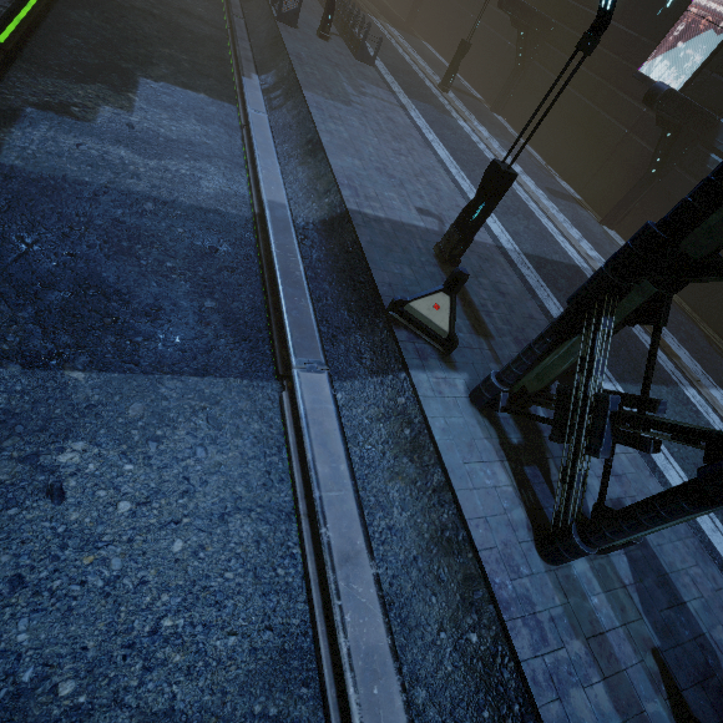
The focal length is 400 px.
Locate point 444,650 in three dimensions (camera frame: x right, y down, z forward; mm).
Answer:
(1060, 3717, 5124)

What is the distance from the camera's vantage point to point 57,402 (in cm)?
546

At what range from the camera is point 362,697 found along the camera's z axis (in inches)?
164

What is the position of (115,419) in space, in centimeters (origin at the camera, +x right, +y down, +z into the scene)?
(-355, 83, 563)

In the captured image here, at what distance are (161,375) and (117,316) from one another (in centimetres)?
143

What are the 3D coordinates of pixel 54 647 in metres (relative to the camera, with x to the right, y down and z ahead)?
(-3.16, 2.94, 3.97)

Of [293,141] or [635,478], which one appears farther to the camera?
[293,141]

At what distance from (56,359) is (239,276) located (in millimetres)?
3799

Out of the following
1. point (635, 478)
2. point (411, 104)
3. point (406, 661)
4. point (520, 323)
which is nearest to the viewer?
point (406, 661)

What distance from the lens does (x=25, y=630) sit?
13.0ft

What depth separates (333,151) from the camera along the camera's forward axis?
1194 cm

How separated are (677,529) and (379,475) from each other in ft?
18.5

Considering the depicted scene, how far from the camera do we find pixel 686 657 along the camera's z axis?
18.7 feet

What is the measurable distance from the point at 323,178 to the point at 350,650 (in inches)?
429

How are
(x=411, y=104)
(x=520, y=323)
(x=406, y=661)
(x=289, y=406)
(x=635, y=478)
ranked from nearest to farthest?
(x=406, y=661) → (x=289, y=406) → (x=635, y=478) → (x=520, y=323) → (x=411, y=104)

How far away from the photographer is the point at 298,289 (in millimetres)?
7899

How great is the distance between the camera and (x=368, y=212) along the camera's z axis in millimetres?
10363

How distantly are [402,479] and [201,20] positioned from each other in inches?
883

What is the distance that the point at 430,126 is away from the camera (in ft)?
58.7

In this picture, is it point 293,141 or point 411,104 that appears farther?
point 411,104

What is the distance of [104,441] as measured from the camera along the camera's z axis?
17.6 ft

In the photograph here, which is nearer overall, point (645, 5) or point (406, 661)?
point (406, 661)

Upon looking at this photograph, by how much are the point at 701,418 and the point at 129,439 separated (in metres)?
13.0
